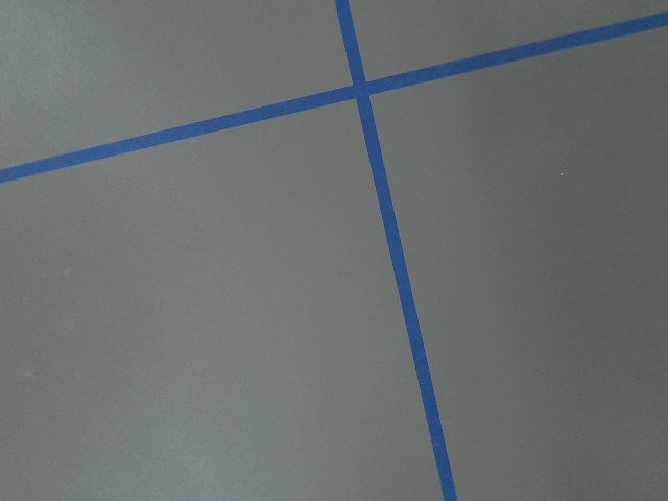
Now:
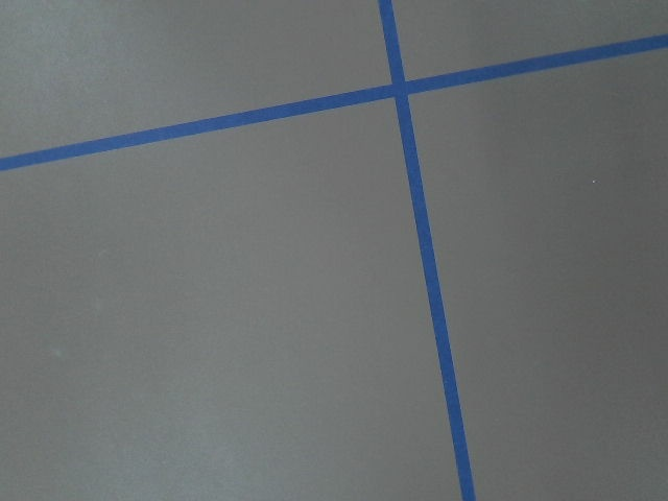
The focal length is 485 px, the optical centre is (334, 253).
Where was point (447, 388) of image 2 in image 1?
[423, 390]
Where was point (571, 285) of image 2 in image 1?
[543, 280]
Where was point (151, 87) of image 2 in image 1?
[108, 99]
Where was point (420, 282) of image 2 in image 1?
[391, 285]
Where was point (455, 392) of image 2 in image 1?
[432, 394]
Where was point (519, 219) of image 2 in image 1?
[487, 216]
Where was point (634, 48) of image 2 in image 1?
[596, 37]
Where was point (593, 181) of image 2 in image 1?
[561, 174]
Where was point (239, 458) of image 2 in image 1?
[218, 471]
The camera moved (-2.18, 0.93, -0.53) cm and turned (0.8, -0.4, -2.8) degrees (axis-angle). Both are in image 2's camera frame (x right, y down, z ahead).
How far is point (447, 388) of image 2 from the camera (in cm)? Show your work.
In image 1: (423, 390)
Lens distortion: small
Corrected for the turn = (423, 390) rotated by (-0.8, 0.4, 2.8) degrees = (420, 402)
Disparity in x = 420 − 447 = -27 px
Pixels from centre = 420 − 334 = 86 px
Depth = (focal length × move right − pixels from centre × move ahead) / disparity = (485 × (-2.18) − 86 × (-0.53)) / (-27) = (-1057.3 − (-45.58)) / (-27) = -1011.72 / (-27) = 37.5 cm
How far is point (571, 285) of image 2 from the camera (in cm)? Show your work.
In image 1: (543, 280)
Lens distortion: small
Corrected for the turn = (543, 280) rotated by (-0.8, 0.4, 2.8) degrees = (545, 297)
Disparity in x = 545 − 571 = -26 px
Pixels from centre = 545 − 334 = 211 px
Depth = (focal length × move right − pixels from centre × move ahead) / disparity = (485 × (-2.18) − 211 × (-0.53)) / (-26) = (-1057.3 − (-111.83)) / (-26) = -945.47 / (-26) = 36.4 cm
